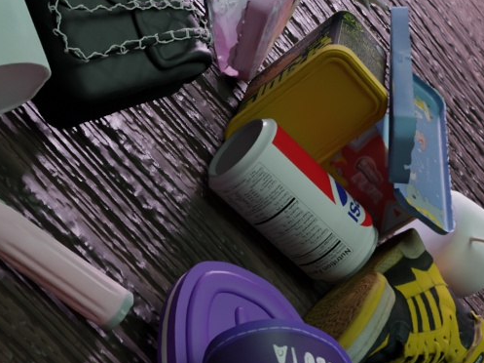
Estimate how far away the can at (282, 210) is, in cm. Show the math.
Edge pixels: (226, 139), (360, 268)
Physical size ≈ 14.5 cm
Size in pixels = √((360 − 226)² + (268 − 139)²) = 186 px
Focal length ≈ 890 px
Distance = focal length × physical size / size in pixels = 890 × 14.5 / 186 = 69.4 cm
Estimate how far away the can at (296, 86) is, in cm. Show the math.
Edge pixels: (227, 138), (364, 27)
Physical size ≈ 14.8 cm
Size in pixels = √((364 − 227)² + (138 − 27)²) = 176 px
Distance = focal length × physical size / size in pixels = 890 × 14.8 / 176 = 74.8 cm
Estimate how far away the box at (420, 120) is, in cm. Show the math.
Edge pixels: (407, 8), (422, 221)
Physical size ≈ 18.1 cm
Size in pixels = √((422 − 407)² + (221 − 8)²) = 214 px
Distance = focal length × physical size / size in pixels = 890 × 18.1 / 214 = 75.3 cm
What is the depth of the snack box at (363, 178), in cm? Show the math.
Edge pixels: (353, 140), (412, 220)
Physical size ≈ 8.9 cm
Size in pixels = √((412 − 353)² + (220 − 140)²) = 99 px
Distance = focal length × physical size / size in pixels = 890 × 8.9 / 99 = 80.0 cm
